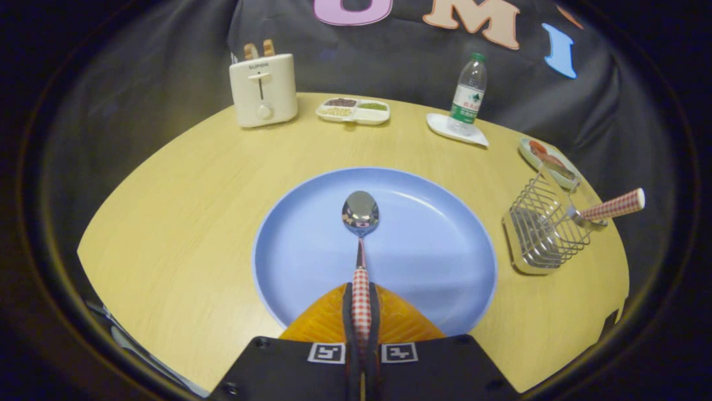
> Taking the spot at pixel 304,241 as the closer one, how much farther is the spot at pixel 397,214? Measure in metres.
approximately 0.030 m
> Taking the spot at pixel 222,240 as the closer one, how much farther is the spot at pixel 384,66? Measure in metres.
approximately 0.389 m
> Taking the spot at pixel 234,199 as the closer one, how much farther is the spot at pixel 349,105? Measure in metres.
approximately 0.223 m
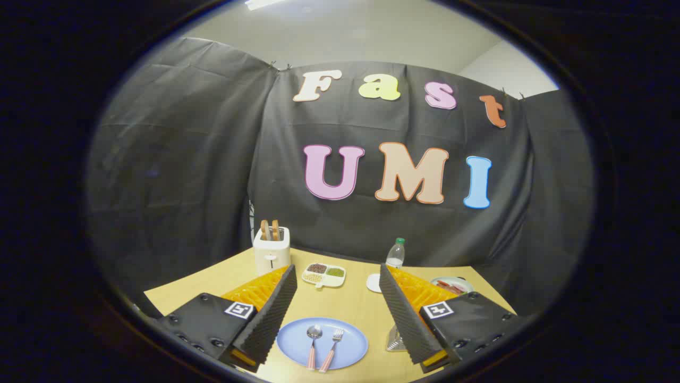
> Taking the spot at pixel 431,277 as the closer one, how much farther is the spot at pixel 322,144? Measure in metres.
approximately 0.250 m
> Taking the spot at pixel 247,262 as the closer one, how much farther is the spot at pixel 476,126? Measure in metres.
approximately 0.121 m
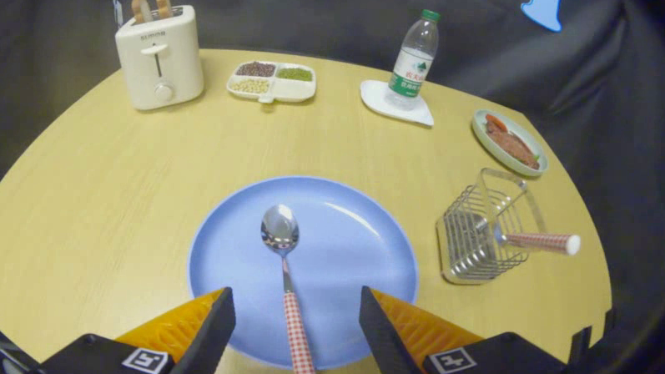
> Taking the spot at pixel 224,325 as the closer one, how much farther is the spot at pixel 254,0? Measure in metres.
approximately 0.412 m
